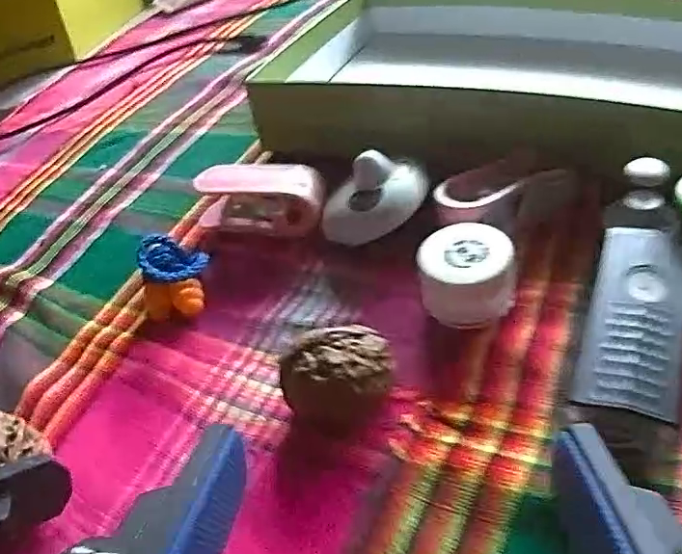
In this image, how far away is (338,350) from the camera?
0.144m

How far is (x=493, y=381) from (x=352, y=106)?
4.87 inches

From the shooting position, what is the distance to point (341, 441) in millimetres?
150

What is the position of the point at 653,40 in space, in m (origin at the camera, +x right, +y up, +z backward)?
(0.172, 0.134, -0.280)

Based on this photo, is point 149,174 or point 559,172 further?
point 149,174

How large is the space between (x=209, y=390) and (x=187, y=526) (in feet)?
0.283

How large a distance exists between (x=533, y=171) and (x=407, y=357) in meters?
0.085

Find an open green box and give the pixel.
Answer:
(553,90)

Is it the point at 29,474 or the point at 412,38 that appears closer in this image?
the point at 29,474

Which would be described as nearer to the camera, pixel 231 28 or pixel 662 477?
pixel 662 477

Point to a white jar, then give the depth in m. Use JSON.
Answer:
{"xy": [465, 267], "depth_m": 0.162}

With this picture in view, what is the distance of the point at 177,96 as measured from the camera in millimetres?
343

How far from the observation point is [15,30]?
0.450 meters

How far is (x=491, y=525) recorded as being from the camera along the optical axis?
124 millimetres

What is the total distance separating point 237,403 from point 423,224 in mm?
90

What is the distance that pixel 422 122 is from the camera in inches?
8.60

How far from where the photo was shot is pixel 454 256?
16.6 centimetres

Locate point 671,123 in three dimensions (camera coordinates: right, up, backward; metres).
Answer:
(0.112, 0.054, -0.176)

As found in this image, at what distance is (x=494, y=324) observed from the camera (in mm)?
168

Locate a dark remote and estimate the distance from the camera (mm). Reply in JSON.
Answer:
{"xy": [633, 326], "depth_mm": 131}
